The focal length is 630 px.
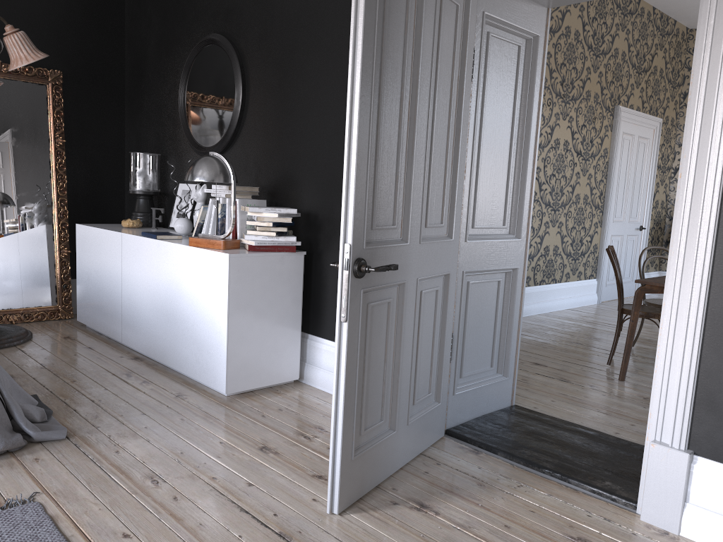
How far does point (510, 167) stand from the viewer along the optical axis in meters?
3.57

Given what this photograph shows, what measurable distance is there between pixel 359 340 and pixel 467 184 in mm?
1230

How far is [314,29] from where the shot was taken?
12.9ft

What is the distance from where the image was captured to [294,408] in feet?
12.1

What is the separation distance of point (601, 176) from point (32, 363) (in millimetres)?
6670

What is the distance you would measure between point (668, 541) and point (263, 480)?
1661 mm

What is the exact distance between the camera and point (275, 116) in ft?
14.1

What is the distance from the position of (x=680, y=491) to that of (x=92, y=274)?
4428 mm

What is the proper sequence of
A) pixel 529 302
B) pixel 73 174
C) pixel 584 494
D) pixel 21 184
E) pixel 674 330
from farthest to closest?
1. pixel 529 302
2. pixel 73 174
3. pixel 21 184
4. pixel 584 494
5. pixel 674 330

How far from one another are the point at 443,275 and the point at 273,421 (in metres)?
1.24

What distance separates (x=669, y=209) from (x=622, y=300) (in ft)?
17.0

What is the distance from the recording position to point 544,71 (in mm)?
3594

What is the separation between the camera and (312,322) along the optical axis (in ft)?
13.6

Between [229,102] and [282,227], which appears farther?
[229,102]

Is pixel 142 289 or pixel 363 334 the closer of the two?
pixel 363 334

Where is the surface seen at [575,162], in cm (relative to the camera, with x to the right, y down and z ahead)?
(252, -143, 739)

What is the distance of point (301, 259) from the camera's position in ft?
13.0

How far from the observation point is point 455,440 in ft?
11.0

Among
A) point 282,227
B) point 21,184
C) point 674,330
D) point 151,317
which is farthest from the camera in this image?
point 21,184

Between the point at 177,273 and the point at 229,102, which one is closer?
the point at 177,273

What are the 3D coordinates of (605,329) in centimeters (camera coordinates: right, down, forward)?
(255, 48, 655)

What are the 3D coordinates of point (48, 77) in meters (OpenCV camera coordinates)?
(-2.73, -1.79, 5.45)

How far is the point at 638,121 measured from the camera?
27.3 ft
